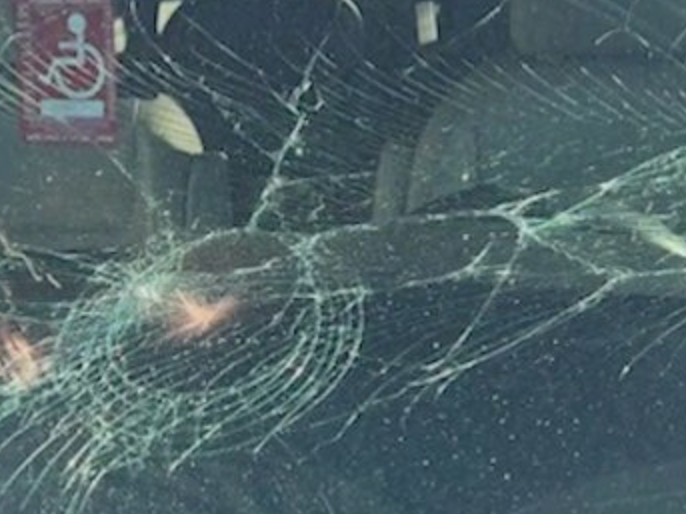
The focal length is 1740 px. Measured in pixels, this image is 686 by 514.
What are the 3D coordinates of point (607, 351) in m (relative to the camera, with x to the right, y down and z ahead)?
(0.24, 0.09, 1.62)

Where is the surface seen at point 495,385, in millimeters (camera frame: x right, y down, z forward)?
(138, 117, 1599)

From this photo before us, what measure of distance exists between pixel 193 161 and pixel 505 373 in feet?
1.46

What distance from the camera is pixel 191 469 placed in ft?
5.19

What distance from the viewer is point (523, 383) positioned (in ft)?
5.24

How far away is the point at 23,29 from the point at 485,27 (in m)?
0.52

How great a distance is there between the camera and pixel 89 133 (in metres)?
1.91

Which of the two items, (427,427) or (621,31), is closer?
(427,427)

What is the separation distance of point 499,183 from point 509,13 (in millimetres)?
198

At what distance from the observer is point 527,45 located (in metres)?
1.89

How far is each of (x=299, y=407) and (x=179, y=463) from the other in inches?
4.9

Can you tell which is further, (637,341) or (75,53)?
(75,53)

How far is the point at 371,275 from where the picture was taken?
1.74 metres

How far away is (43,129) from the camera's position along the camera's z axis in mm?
1927

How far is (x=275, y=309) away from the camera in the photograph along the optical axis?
1715mm

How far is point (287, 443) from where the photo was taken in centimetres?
159

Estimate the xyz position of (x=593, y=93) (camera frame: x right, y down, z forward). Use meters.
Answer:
(0.26, -0.17, 1.85)

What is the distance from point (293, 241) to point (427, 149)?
18 cm

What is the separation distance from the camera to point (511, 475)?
1.53 metres

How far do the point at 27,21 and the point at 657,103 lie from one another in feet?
2.29
